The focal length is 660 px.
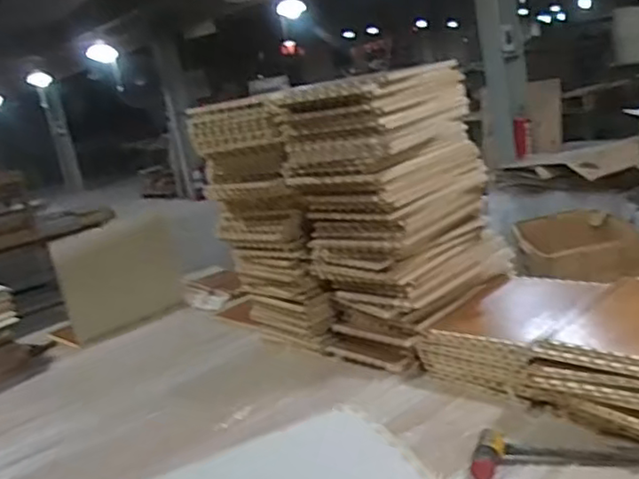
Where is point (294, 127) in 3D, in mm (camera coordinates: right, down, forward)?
(-54, -247, 1464)

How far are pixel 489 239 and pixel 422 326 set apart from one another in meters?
0.333

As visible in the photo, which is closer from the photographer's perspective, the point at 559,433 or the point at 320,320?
the point at 559,433

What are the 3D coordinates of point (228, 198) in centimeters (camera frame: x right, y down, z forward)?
(-21.2, -9.9, 160.2)

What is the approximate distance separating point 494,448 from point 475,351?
0.258m

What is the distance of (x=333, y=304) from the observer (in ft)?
5.446

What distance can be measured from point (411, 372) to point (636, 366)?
0.542 metres

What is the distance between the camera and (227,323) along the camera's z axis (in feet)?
6.586

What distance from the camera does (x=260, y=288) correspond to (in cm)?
178.9

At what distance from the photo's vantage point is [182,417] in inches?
56.34

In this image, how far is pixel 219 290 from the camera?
7.905 ft

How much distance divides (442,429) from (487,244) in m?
0.556

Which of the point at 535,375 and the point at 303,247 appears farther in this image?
the point at 303,247

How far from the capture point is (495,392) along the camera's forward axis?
1.288 meters

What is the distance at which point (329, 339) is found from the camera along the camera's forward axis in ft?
5.529

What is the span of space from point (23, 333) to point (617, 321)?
1579 millimetres

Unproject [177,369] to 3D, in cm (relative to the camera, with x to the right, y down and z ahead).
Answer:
(-34.9, 32.1, 171.9)

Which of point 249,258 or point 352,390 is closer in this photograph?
point 352,390

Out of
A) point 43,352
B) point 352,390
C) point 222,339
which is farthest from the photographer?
point 43,352

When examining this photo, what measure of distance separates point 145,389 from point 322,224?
585 millimetres

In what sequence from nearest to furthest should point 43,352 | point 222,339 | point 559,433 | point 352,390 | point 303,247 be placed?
point 559,433
point 352,390
point 303,247
point 222,339
point 43,352

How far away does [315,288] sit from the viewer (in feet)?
5.433

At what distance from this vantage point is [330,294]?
165.6 centimetres
